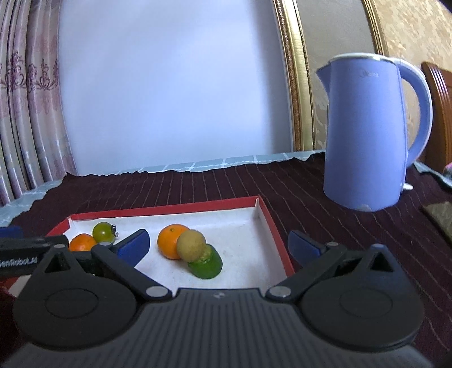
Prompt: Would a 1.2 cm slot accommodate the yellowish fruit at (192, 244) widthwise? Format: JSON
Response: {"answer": false}

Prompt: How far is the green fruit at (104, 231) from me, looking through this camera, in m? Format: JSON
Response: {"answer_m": 0.254}

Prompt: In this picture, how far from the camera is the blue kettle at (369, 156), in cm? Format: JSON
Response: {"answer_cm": 23.9}

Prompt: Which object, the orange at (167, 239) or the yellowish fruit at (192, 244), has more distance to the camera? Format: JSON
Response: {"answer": "orange"}

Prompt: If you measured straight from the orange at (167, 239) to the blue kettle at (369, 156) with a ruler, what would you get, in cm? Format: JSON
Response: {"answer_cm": 28.6}

